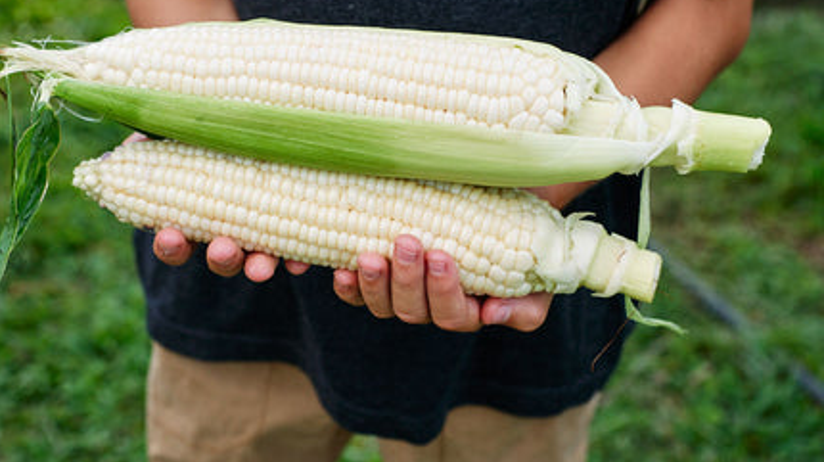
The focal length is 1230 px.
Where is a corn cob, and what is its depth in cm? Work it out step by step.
Pixel: (386, 102)
Endpoints: (0, 56), (765, 142)
Size in pixels = √((765 − 0)² + (142 − 56)²) = 770 px
Physical size ≈ 30.5 cm
Depth = focal length × physical size ÷ size in pixels = 1230 × 30.5 ÷ 770 = 48.7 cm
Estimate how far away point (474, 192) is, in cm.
49.7
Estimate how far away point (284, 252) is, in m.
0.513
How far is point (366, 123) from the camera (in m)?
0.486
